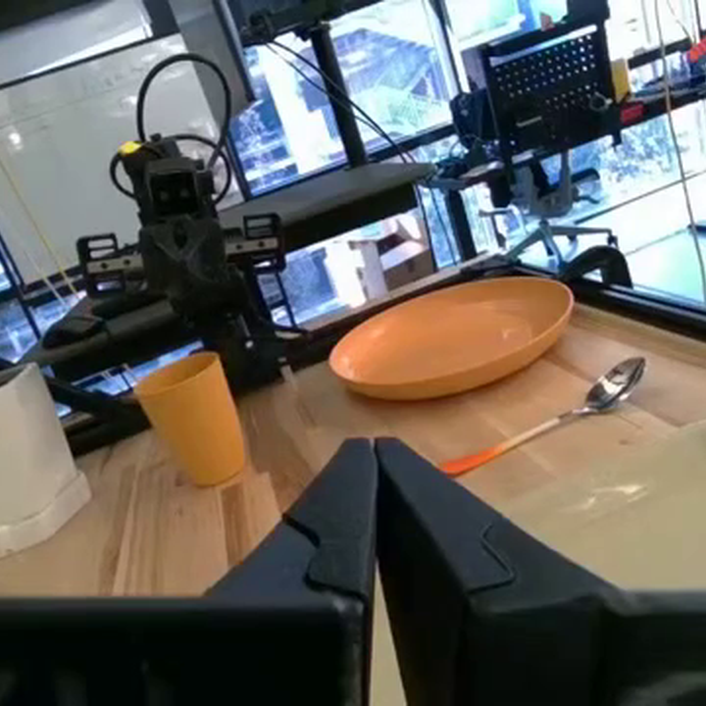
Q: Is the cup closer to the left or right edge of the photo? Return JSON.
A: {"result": "left"}
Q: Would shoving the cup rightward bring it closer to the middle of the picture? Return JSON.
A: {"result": "yes"}
